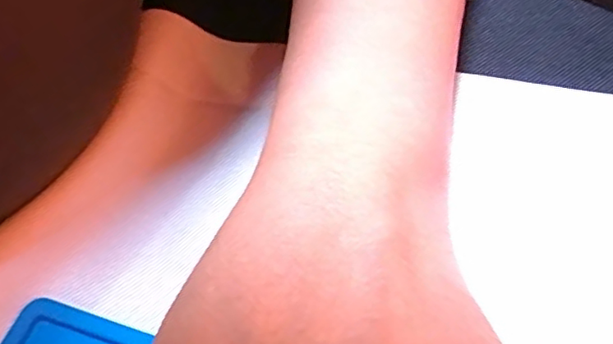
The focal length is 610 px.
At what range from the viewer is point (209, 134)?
0.734 feet

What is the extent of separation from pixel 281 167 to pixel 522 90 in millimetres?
117

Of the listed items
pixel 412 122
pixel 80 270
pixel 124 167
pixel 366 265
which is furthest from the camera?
pixel 124 167

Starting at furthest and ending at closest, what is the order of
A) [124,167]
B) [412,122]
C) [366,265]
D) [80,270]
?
1. [124,167]
2. [80,270]
3. [412,122]
4. [366,265]

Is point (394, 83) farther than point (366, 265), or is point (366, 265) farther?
point (394, 83)

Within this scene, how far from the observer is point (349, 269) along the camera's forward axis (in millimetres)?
135

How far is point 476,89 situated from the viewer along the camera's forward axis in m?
0.24

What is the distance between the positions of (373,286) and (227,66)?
13.4 cm

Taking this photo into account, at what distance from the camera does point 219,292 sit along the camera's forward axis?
132mm

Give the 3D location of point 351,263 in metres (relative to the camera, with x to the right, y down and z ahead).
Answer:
(0.010, 0.020, 0.137)

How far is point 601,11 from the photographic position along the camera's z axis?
0.802ft

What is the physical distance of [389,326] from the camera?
4.93 inches

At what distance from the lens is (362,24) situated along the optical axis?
0.18 metres

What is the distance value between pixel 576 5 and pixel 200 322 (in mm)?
205

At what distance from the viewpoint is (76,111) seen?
202 mm

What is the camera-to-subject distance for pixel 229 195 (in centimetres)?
21.1

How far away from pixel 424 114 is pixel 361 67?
0.02 metres

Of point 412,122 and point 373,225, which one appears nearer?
point 373,225

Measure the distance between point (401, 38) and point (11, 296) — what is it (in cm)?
14.0

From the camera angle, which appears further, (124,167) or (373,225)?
(124,167)

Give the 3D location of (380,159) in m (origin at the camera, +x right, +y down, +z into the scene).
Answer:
(0.019, -0.003, 0.157)

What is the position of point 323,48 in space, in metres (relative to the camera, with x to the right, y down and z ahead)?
(0.005, -0.036, 0.178)
